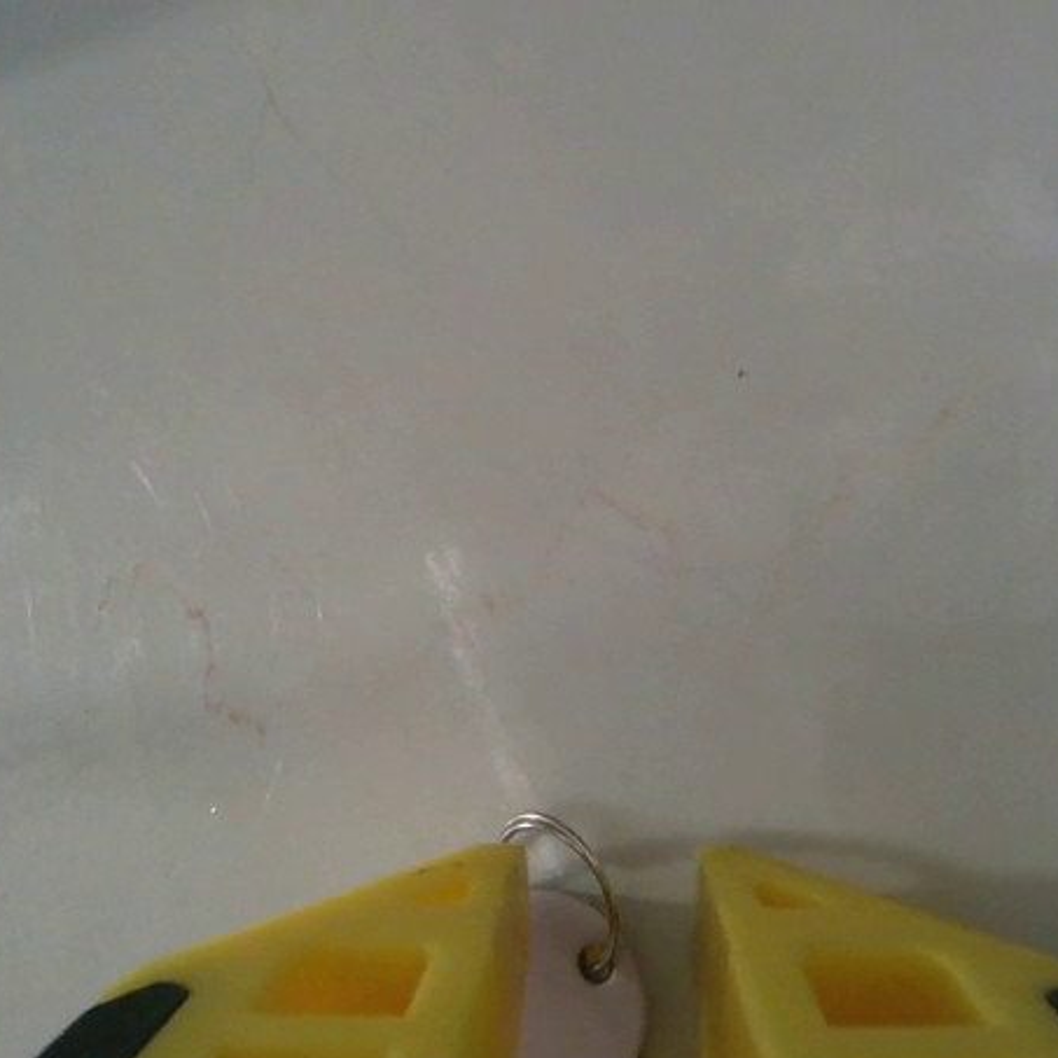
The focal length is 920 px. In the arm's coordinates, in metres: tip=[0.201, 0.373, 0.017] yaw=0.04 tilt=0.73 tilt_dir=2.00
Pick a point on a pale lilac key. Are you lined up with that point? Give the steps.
Pale lilac key: at (575, 993)
Going straight down, the gripper lands at: (625, 882)
Gap right in the image ≈ -0.004 m
Gap up in the image ≈ -0.011 m
Image right, in the arm's axes = (cos(yaw), sin(yaw)) = (cos(0.04), sin(0.04)) = (0.999, 0.040)
Image up, in the arm's axes = (-sin(yaw), cos(yaw)) = (-0.040, 0.999)
Move = gap right × image right + gap up × image up = -0.004 × (0.999, 0.040) + (-0.011) × (-0.040, 0.999) = (-0.004, -0.011) m
Goal = tip + move = (0.201, 0.373) + (-0.004, -0.011) = (0.197, 0.362) m
Length of the move = √((-0.004)² + (-0.011)²) = 0.012 m
Lined up (within 0.02 m)? 0.012 < 0.02, so yes
